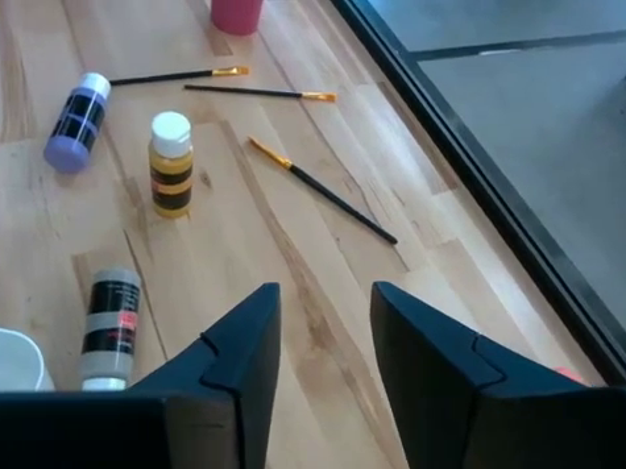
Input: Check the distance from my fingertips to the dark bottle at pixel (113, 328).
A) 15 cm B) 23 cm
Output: B
